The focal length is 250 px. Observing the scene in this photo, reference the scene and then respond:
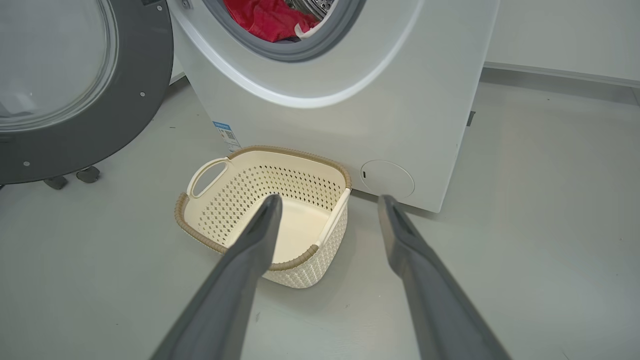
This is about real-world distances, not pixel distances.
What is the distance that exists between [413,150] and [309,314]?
0.323 metres

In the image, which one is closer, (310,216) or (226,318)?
(226,318)

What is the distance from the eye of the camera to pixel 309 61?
40.0cm

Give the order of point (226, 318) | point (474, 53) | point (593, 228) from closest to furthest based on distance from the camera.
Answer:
point (226, 318)
point (474, 53)
point (593, 228)

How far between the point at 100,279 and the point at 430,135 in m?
0.716

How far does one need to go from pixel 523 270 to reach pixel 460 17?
0.388 meters

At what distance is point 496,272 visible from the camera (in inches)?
15.76

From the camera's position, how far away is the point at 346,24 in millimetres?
328

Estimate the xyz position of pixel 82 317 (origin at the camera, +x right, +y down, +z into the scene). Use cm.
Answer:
(-46.6, 23.5, 46.6)

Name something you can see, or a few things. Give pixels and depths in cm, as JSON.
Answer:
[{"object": "washing machine", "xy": [400, 110], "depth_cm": 36.5}, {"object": "clothes", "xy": [265, 20], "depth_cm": 42.8}]

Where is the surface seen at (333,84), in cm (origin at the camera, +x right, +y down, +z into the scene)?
(2.4, -18.7, 40.4)

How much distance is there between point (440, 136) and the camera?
14.34 inches

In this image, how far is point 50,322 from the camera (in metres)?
0.467

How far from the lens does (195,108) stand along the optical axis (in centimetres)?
104.1

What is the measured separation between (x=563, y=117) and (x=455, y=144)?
0.535 m

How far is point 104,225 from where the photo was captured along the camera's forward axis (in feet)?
2.110

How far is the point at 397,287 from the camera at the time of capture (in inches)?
16.32
